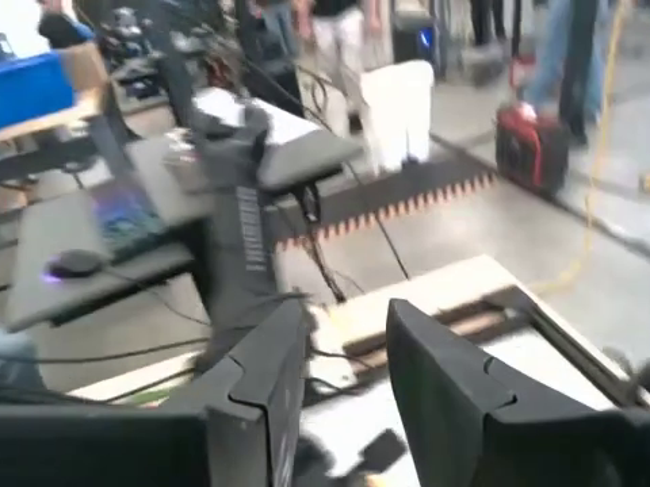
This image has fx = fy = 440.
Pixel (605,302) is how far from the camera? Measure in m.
1.828 m
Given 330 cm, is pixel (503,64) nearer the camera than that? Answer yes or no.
no
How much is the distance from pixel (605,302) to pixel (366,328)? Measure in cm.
157.4 cm
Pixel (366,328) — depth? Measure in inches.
27.4 in
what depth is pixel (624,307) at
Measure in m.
1.790 m
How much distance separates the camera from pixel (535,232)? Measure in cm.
230.3 cm
